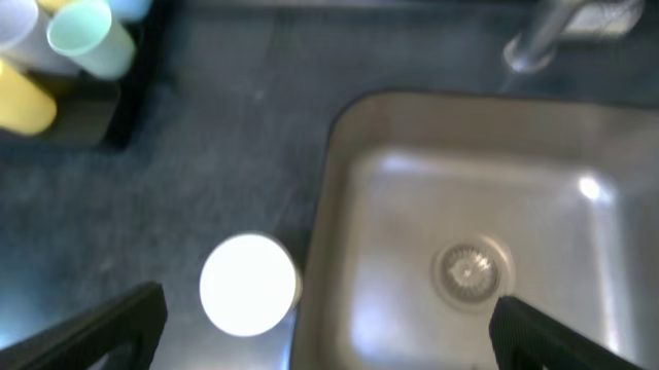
the white cup measured width (inches) = 2.9
foreground pick, the sink vs the white cup = white cup
